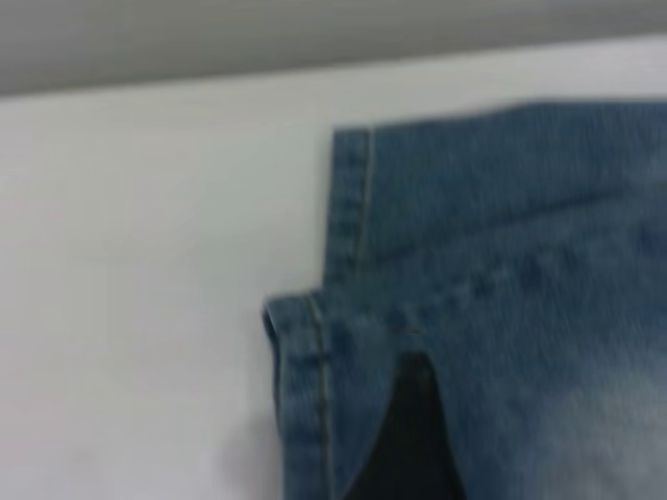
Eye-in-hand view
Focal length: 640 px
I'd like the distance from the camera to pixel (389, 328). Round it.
0.24 m.

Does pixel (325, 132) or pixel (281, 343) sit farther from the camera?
Pixel (325, 132).

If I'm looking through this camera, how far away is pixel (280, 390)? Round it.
0.24 m.

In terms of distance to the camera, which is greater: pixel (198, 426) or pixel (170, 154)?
Pixel (170, 154).

